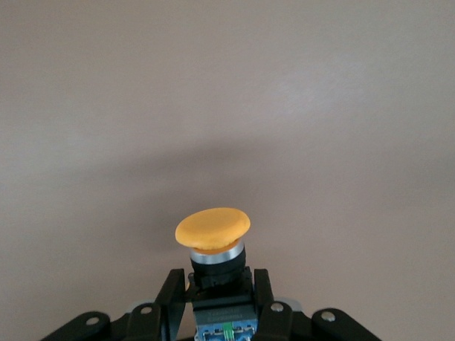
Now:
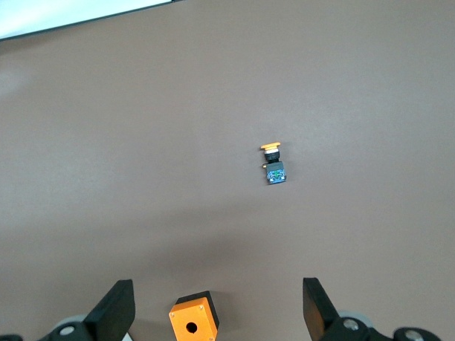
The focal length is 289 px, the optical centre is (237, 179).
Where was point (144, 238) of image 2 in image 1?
[119, 270]
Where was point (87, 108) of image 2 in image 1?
[19, 88]
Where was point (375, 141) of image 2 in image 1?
[450, 135]
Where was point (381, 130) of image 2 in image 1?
out of view
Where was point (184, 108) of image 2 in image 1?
[164, 87]
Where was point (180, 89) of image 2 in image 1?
[156, 57]
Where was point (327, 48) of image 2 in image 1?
out of view
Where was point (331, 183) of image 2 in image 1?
[381, 195]
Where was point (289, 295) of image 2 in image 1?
hidden
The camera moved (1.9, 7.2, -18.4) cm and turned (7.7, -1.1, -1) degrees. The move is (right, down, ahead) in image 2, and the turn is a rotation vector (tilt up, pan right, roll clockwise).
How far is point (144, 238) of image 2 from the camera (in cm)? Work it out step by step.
Match in image 1: (119, 270)
Lens distortion: small
With the camera's turn undone = (119, 270) rotated by (-7.7, 1.1, 1) degrees = (117, 312)
Disparity in y = 312 − 238 = 74 px
Pixels from centre = 312 − 179 = 133 px
Depth = (focal length × move down − pixels from centre × move ahead) ÷ disparity = (289 × 7.2 − 133 × (-18.4)) ÷ 74 = (2080.8 − (-2447.2)) ÷ 74 = 4528 ÷ 74 = 61.2 cm
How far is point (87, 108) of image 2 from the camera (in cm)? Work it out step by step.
Match in image 1: (19, 88)
Lens distortion: small
With the camera's turn undone = (19, 88) rotated by (-7.7, 1.1, 1) degrees = (36, 127)
Disparity in x = 36 − 87 = -51 px
Pixels from centre = 36 − 237 = -201 px
Depth = (focal length × move right − pixels from centre × move ahead) ÷ disparity = (289 × 1.9 − (-201) × (-18.4)) ÷ (-51) = (549.1 − 3698.4) ÷ (-51) = -3149.3 ÷ (-51) = 61.8 cm
